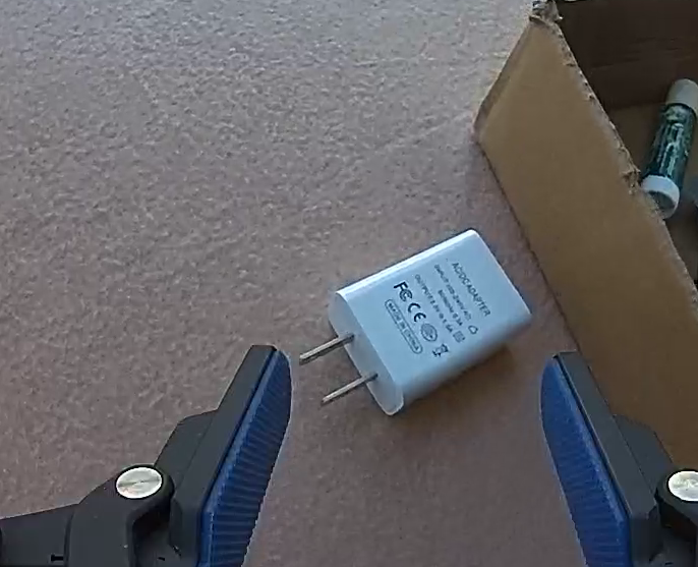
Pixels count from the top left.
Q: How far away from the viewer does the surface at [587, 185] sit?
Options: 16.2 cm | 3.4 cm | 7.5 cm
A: 16.2 cm
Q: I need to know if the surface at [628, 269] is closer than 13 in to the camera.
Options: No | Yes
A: Yes
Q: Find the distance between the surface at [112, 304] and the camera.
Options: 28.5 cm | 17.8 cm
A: 17.8 cm
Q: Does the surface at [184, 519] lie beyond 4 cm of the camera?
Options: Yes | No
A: Yes
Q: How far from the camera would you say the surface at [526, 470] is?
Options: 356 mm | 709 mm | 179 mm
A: 179 mm
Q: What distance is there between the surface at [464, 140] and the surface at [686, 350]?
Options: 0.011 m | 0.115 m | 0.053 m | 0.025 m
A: 0.115 m
